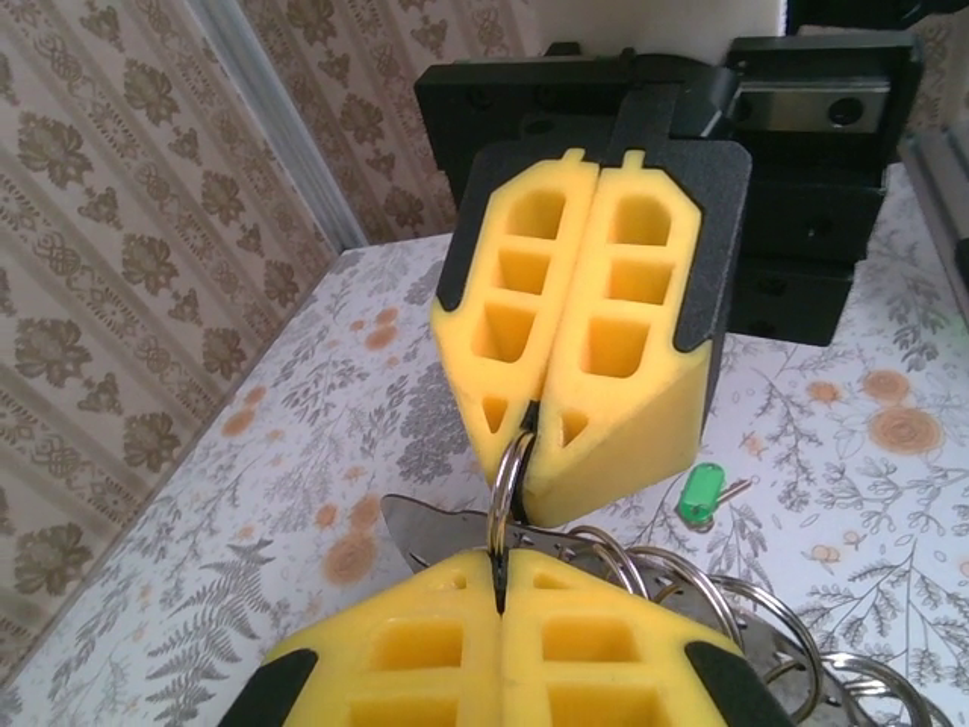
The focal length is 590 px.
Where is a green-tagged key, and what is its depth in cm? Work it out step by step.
Pixel: (704, 492)
Edges: (682, 519), (725, 473)
Span in pixels = sqrt((725 - 682)**2 + (519 - 473)**2) = 63 px
Actual span ~ 4.4 cm
Depth = focal length * actual span / span in pixels = 590 * 4.4 / 63 = 41.2 cm
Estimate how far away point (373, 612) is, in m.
0.071
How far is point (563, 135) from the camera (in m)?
0.117
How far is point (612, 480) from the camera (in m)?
0.104
